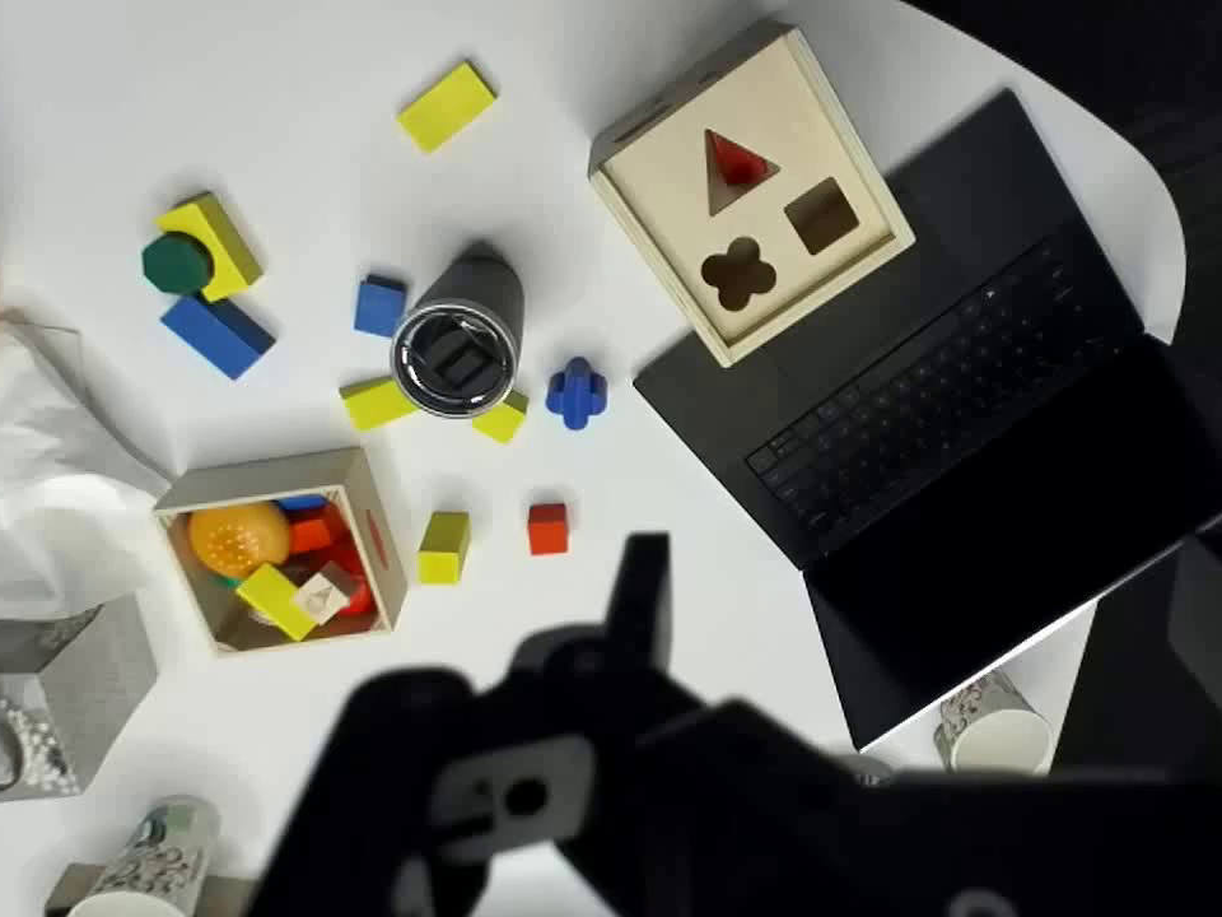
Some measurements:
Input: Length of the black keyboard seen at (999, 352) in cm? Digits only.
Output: 28.7
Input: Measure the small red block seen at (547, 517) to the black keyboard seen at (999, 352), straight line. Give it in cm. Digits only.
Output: 37.9
